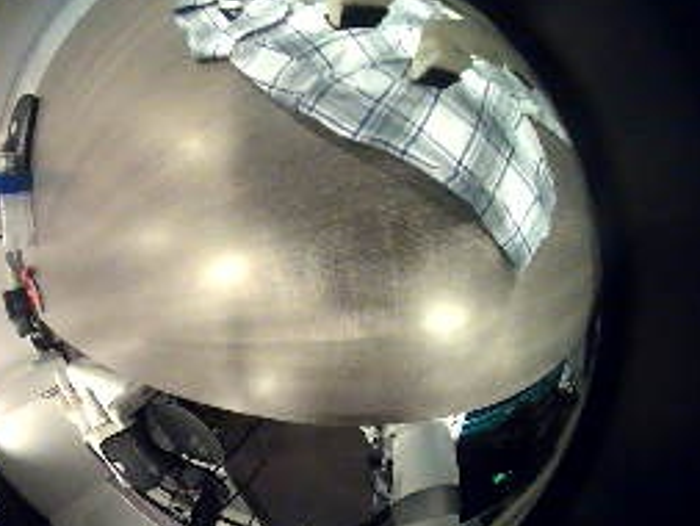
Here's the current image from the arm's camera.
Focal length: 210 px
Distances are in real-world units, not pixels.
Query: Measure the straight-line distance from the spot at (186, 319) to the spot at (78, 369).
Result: 91.7 inches
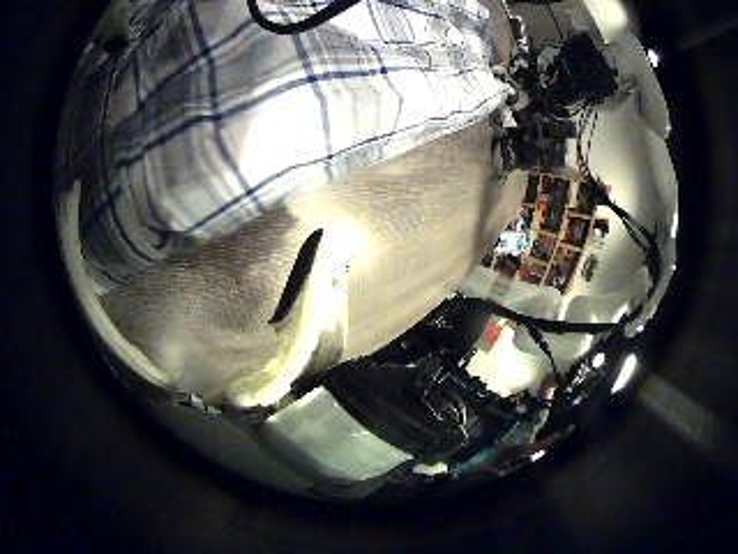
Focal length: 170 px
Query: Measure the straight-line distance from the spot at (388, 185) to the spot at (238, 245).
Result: 4.1 inches
